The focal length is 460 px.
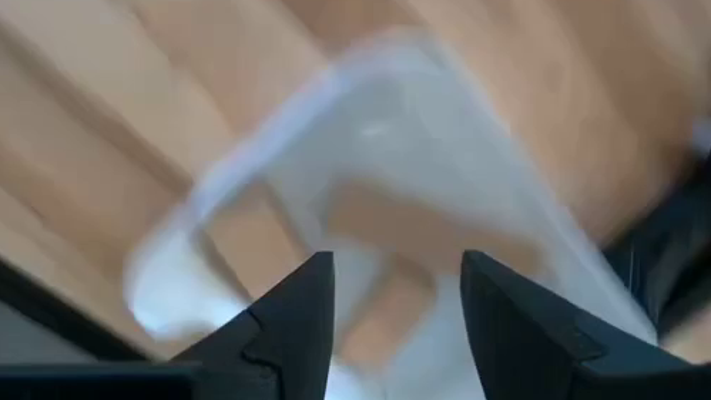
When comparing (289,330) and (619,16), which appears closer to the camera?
(289,330)

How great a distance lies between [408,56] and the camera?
0.224 meters

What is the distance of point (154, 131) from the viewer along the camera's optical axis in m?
0.219

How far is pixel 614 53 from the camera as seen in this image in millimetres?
240

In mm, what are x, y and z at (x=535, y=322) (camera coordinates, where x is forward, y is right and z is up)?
(70, 27, -19)

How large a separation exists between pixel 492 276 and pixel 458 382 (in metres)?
0.237

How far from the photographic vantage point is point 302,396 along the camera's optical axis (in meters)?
0.073

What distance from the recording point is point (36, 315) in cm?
24.4

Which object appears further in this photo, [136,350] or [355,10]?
[136,350]

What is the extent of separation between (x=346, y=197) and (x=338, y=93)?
55 mm

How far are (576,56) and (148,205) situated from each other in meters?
0.233

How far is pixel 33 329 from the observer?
0.246 meters

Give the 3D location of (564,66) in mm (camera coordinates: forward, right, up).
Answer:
(238, 110, 70)

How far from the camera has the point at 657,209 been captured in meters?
0.271

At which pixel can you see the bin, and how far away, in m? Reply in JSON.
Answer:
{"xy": [466, 133], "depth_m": 0.243}

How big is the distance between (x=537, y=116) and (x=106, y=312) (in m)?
0.256

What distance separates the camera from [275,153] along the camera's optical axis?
0.232 m

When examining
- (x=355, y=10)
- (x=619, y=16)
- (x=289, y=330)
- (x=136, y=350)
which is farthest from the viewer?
(x=136, y=350)
